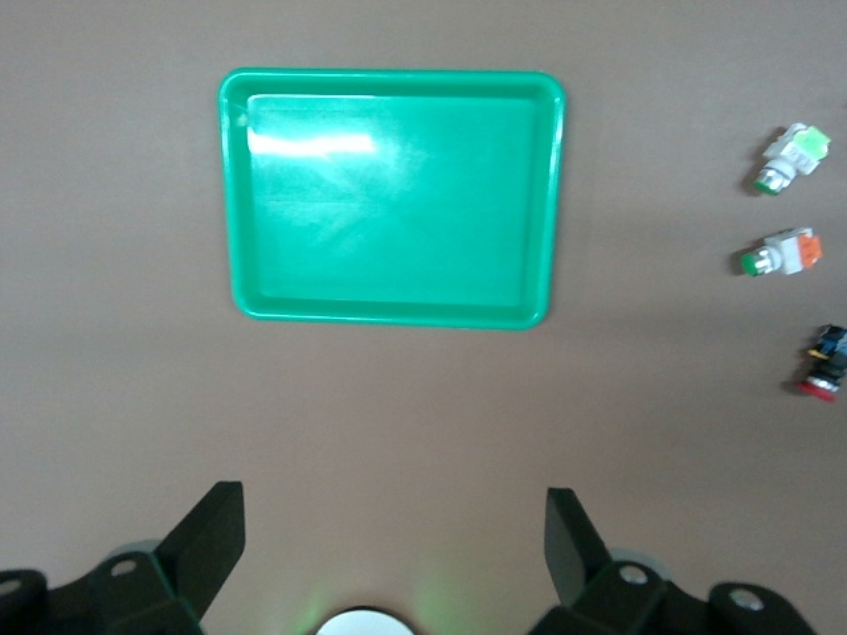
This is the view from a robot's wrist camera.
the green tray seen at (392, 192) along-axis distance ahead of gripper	39.0 centimeters.
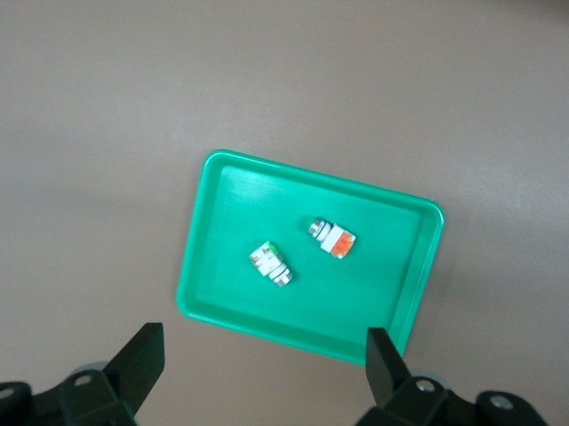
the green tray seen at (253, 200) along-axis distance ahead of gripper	34.3 centimeters.
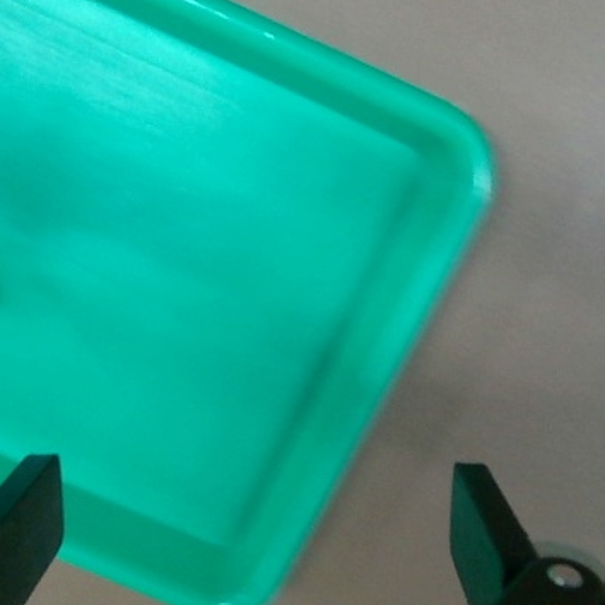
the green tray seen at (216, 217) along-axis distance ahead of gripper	12.3 centimeters.
